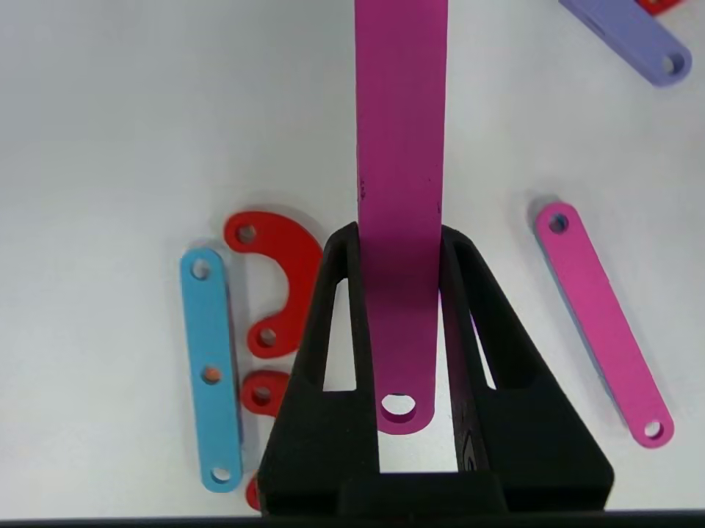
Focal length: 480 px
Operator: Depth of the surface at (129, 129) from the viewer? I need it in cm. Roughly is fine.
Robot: Approximately 23 centimetres.
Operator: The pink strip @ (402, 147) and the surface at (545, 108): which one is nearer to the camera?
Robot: The pink strip @ (402, 147).
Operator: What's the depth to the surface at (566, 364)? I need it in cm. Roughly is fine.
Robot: Approximately 23 centimetres.
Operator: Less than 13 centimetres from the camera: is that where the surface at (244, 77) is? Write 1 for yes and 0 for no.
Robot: 0
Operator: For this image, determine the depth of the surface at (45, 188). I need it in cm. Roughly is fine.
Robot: Approximately 23 centimetres.
